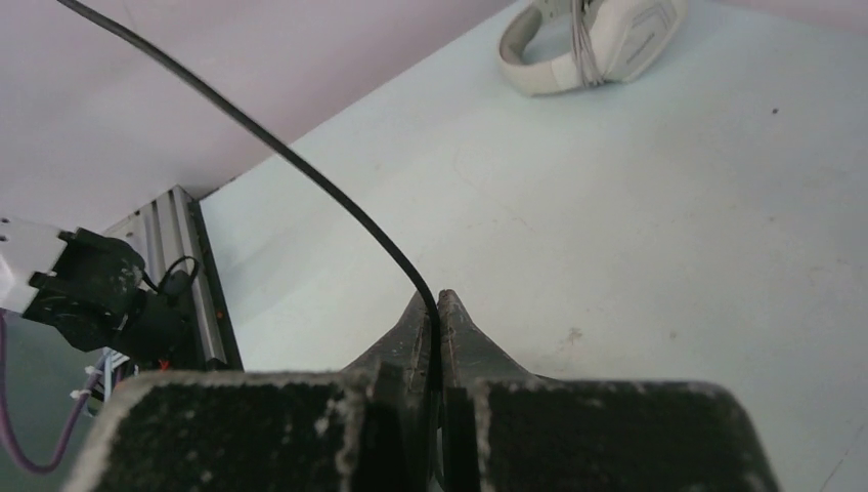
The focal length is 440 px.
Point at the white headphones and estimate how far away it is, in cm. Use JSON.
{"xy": [624, 30], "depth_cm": 45.4}
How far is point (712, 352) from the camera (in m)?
0.311
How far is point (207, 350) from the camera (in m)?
0.460
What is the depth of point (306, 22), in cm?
64.8
